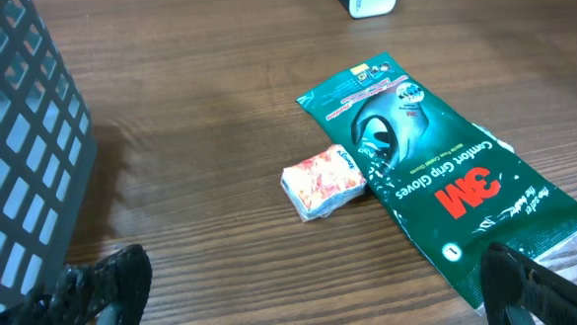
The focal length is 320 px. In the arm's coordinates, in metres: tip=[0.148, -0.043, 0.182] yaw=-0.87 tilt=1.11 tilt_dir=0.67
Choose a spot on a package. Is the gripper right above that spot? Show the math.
Package: pixel (323, 182)
Going straight down, the gripper lands: below the picture
Gap right in the picture ~ 0.016 m
Gap up in the picture ~ 0.128 m
Picture right, in the arm's axes = (cos(yaw), sin(yaw)) = (cos(-0.87), sin(-0.87)) = (0.645, -0.764)
Picture up, in the arm's axes = (-sin(yaw), cos(yaw)) = (0.764, 0.645)
Move = gap right * picture right + gap up * picture up = 0.016 * (0.645, -0.764) + 0.128 * (0.764, 0.645) = (0.108, 0.070) m
New position = tip + move = (0.148, -0.043) + (0.108, 0.070) = (0.256, 0.027) m
Distance to move = sqrt(0.108**2 + 0.070**2) = 0.129 m
Lined up (within 0.02 m)? 0.129 >= 0.02, so no
